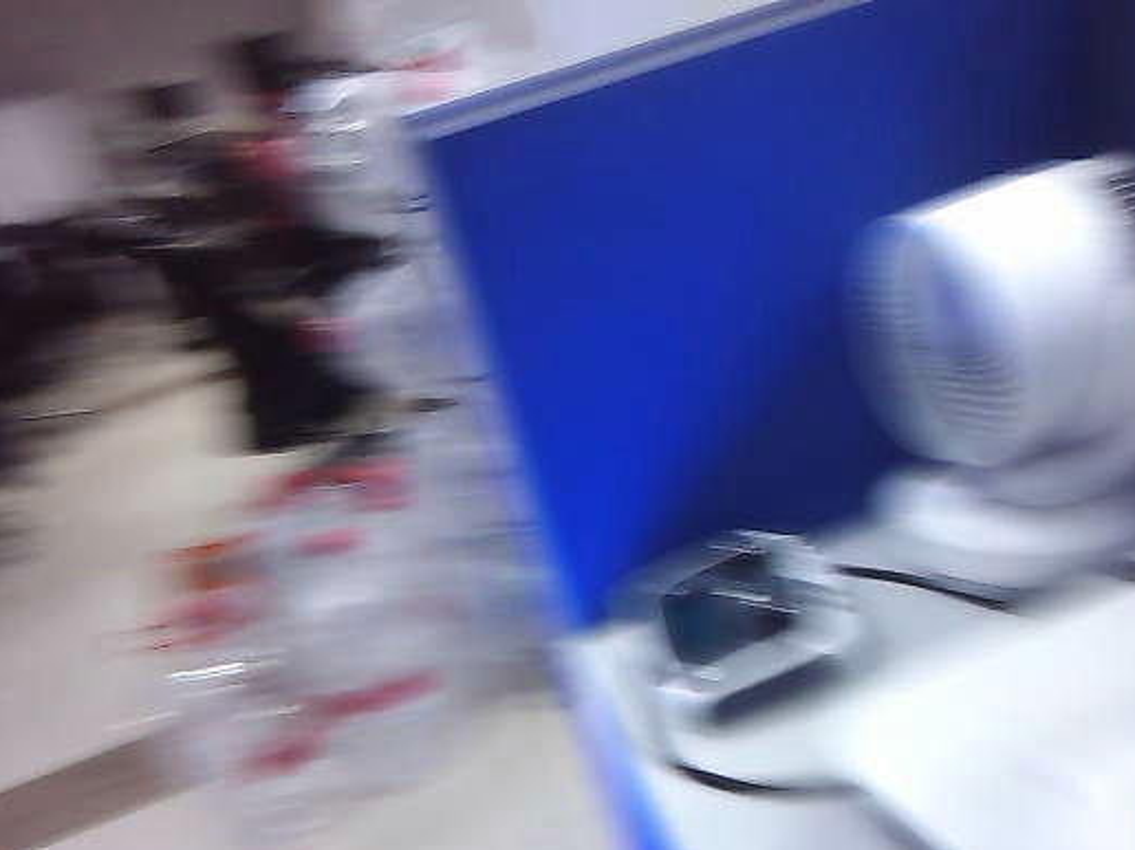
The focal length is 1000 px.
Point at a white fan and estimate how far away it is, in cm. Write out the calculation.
Position in the image: (1043, 313)
Opposite edges: (1032, 170), (1071, 569)
Size in pixels = sqrt((1071 - 1032)^2 + (569 - 170)^2) = 401 px
Actual size ≈ 29.5 cm
Distance from the camera = focal length * actual size / size in pixels = 1000 * 29.5 / 401 = 73.6 cm
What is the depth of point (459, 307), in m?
0.749
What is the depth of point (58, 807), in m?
2.213
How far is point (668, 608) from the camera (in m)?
0.803
